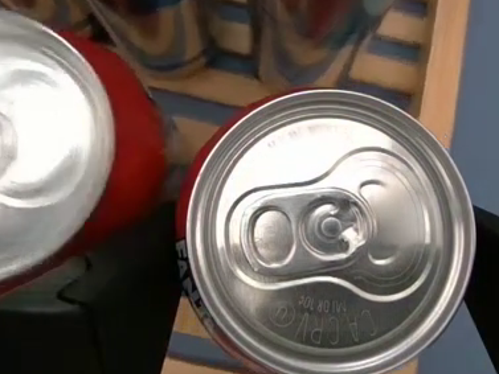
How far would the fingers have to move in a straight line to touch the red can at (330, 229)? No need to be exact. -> Approx. 3 cm.
